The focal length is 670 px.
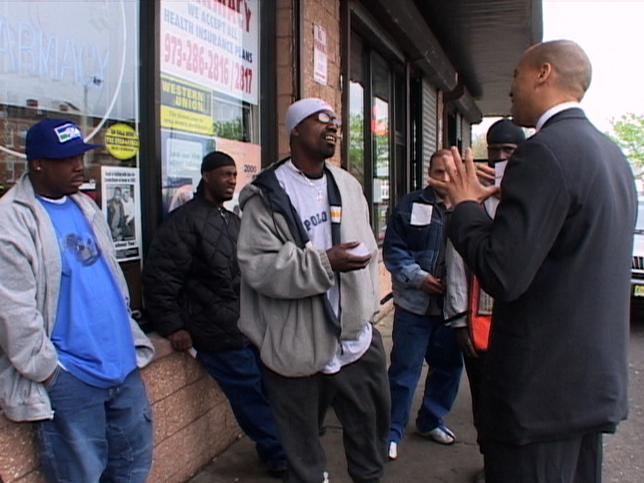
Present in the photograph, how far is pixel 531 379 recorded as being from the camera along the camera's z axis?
193 centimetres

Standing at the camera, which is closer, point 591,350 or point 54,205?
point 591,350

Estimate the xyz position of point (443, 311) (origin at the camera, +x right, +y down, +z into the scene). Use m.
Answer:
(0.67, 0.38, 3.65)

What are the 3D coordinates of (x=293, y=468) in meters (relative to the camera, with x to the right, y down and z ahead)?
(-0.12, 0.97, 2.85)

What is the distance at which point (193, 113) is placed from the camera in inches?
163

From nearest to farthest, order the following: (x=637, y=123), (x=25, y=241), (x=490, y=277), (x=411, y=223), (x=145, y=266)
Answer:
(x=490, y=277), (x=25, y=241), (x=145, y=266), (x=411, y=223), (x=637, y=123)

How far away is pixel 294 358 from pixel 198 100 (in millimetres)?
2111

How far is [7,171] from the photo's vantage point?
2.84 metres

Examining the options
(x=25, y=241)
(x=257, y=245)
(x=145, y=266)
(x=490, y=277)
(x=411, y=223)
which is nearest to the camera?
(x=490, y=277)

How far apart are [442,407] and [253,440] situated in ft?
4.12

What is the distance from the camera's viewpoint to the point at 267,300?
9.11 feet

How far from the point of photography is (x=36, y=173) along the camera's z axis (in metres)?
2.42

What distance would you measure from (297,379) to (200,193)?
1.31 meters

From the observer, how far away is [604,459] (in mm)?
4152

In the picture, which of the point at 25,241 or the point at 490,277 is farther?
the point at 25,241

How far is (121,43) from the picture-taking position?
3.56 m

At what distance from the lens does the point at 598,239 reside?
1871mm

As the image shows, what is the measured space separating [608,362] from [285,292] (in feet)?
3.99

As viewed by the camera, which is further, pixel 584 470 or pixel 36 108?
pixel 36 108

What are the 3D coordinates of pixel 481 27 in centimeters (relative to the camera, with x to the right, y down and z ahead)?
(242, -324, 1013)

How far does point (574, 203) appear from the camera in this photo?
184cm

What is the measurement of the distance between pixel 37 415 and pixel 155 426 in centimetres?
117

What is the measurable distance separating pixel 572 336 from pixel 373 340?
1253 mm
